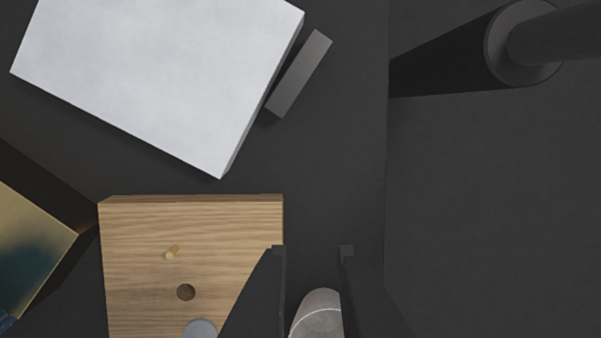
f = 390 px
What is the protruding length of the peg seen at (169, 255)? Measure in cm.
about 2cm
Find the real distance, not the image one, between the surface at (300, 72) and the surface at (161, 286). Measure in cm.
about 27cm
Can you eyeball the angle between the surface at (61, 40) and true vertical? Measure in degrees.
about 90 deg
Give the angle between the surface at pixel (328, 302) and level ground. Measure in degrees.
about 81 deg
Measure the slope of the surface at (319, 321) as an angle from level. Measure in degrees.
about 0 deg
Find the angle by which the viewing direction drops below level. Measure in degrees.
about 81 deg
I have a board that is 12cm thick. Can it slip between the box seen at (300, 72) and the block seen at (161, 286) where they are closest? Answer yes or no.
no
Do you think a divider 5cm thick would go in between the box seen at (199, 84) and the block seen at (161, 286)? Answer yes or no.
no
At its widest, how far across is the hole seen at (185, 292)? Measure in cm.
about 2cm
